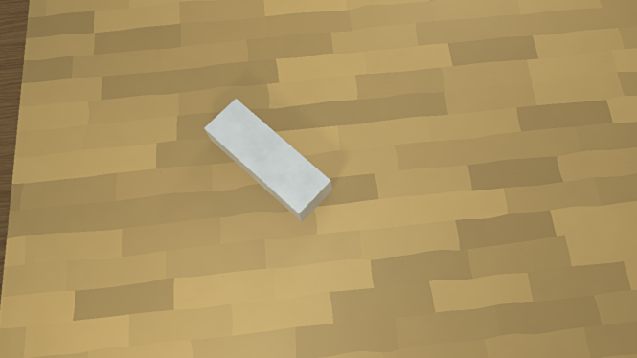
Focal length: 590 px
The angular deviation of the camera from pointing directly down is 19°.
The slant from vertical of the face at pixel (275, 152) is 90°.
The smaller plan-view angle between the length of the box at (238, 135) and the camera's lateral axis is 43°.
